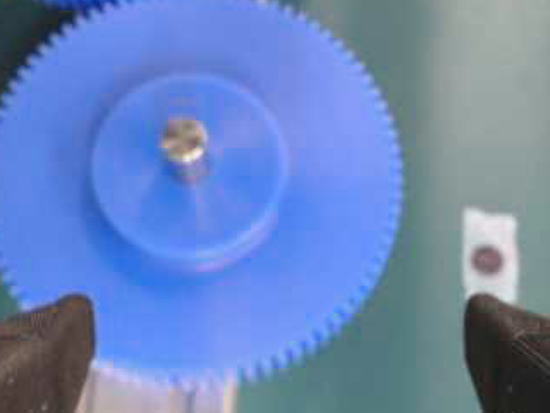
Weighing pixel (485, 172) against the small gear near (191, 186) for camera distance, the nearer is the small gear near (191, 186).
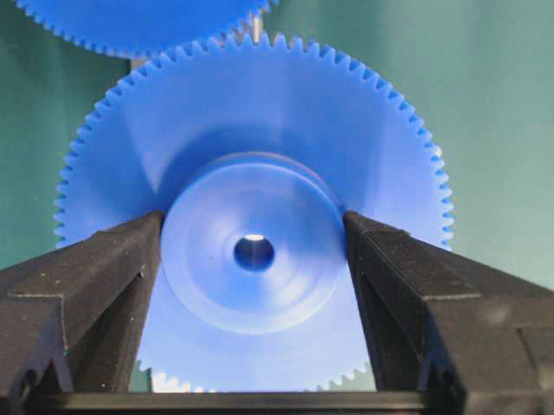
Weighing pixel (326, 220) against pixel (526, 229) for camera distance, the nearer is pixel (326, 220).
